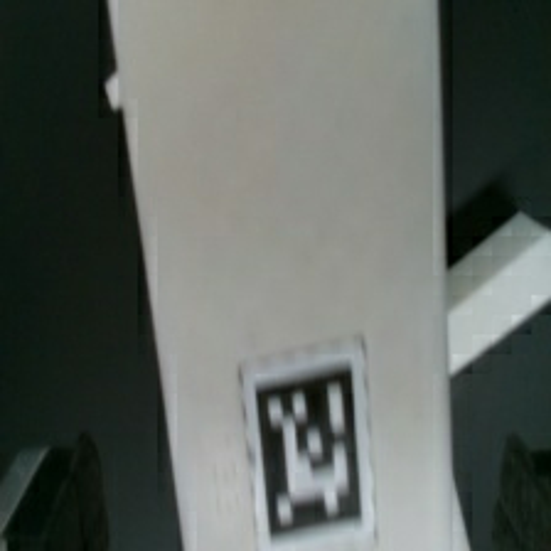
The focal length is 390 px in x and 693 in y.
What's the range from the camera to the spot at (348,242)?
Answer:
7.3 centimeters.
When you look at this picture and think about how far things are from the camera, which would you say is nearer, the spot at (313,448) or the spot at (136,345)?
Answer:
The spot at (313,448).
Find the depth of the spot at (52,254).
Answer:
25.1 centimeters.
Camera distance of the spot at (436,343)?
Answer:
7.6 centimeters.
i need the depth for the spot at (141,436)
Answer:
27.0 centimeters.
